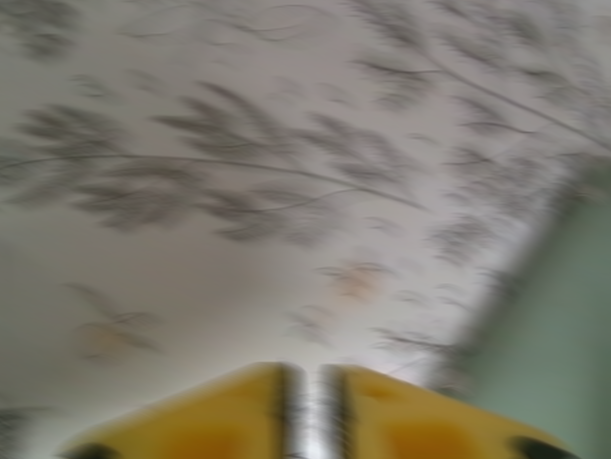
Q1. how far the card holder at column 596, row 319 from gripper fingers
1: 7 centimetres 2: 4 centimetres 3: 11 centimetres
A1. 3: 11 centimetres

